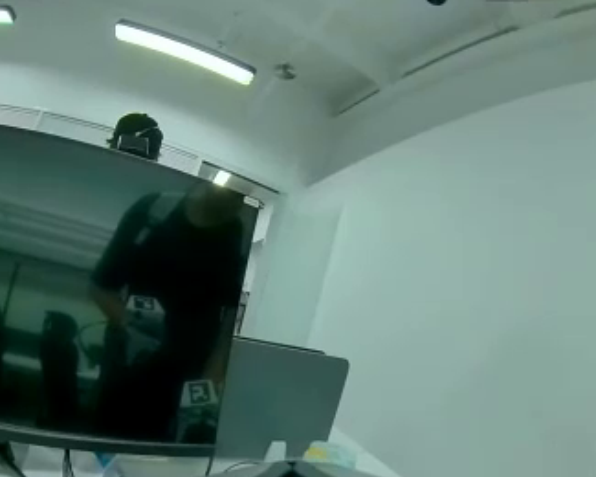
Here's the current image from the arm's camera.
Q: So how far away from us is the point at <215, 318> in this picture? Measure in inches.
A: 13
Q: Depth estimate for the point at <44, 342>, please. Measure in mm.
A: 222
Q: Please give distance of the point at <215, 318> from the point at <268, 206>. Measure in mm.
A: 2966
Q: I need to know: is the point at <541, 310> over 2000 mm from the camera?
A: No
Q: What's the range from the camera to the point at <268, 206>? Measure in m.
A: 3.25
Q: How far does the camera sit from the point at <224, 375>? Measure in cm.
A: 32
